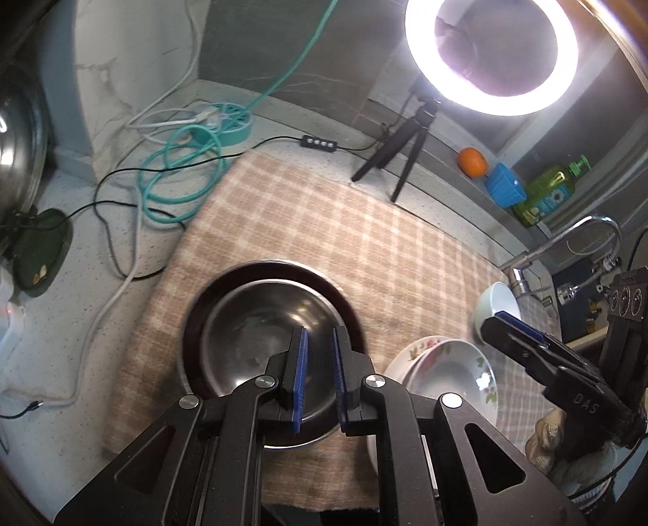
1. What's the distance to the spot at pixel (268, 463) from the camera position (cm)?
about 18.3 cm
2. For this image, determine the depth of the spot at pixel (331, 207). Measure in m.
about 0.340 m
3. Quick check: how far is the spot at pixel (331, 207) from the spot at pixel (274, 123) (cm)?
about 25.6 cm
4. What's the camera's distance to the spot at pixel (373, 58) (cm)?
about 30.4 cm
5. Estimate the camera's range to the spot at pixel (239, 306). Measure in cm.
about 18.7 cm
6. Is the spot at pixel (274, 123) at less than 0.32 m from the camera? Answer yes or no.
no
